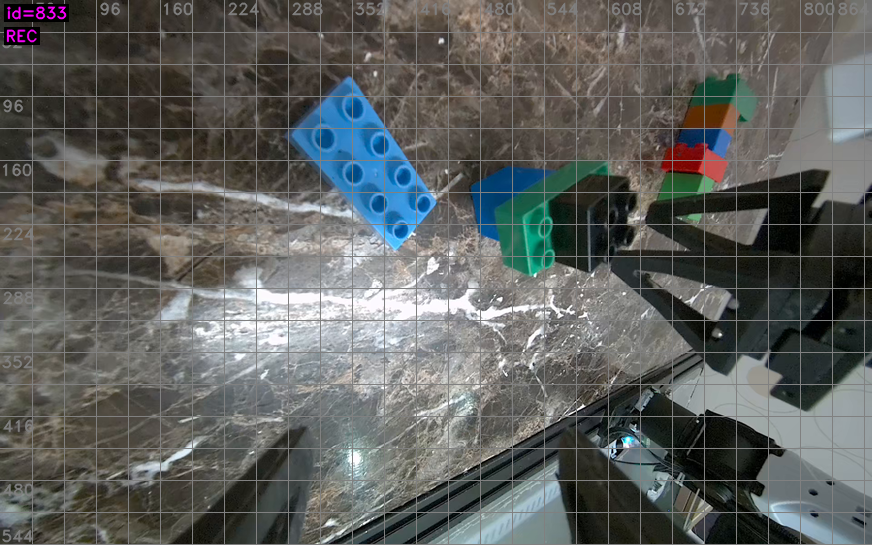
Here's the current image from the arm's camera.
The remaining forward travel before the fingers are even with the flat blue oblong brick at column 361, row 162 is 72 mm.
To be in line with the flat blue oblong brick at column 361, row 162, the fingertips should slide 30 mm to the left.
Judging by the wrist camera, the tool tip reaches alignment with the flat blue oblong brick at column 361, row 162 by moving up.
